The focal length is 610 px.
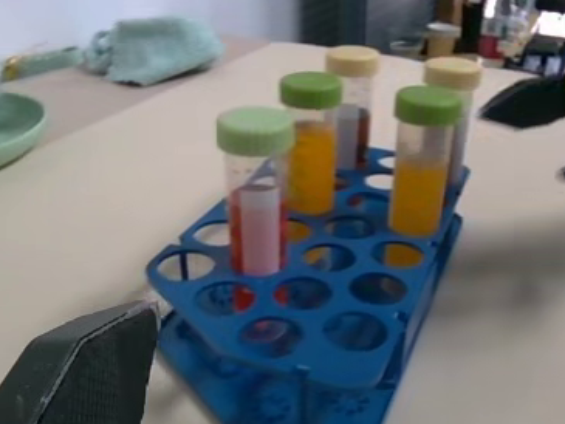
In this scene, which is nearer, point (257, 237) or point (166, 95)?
point (257, 237)

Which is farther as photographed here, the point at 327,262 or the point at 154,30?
the point at 154,30

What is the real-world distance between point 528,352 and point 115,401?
27.6 centimetres

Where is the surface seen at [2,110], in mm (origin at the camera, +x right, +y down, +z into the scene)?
(-250, -90, 568)

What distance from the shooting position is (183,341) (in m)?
0.309

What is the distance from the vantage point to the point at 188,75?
30.72 inches

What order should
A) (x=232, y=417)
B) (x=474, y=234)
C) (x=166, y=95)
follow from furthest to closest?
1. (x=166, y=95)
2. (x=474, y=234)
3. (x=232, y=417)

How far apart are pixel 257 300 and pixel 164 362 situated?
0.206ft

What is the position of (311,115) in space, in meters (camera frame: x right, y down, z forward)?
(0.016, -0.051, 0.329)

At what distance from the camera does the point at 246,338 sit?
0.855 ft

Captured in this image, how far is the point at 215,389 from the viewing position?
278 mm

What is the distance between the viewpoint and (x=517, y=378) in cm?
28.9

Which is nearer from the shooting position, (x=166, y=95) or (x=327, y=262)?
(x=327, y=262)

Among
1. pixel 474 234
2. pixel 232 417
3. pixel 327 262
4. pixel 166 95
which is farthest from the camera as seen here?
pixel 166 95

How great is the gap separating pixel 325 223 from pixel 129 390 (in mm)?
263

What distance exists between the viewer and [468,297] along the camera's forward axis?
35.3 centimetres

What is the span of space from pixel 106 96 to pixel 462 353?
20.76 inches

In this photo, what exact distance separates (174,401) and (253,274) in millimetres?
70

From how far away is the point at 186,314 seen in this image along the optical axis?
0.267 meters

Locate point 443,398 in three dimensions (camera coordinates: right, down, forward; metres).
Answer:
(0.076, 0.088, 0.278)

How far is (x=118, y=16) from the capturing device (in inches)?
35.35

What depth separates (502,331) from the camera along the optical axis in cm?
32.3

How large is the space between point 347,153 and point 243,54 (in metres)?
0.502
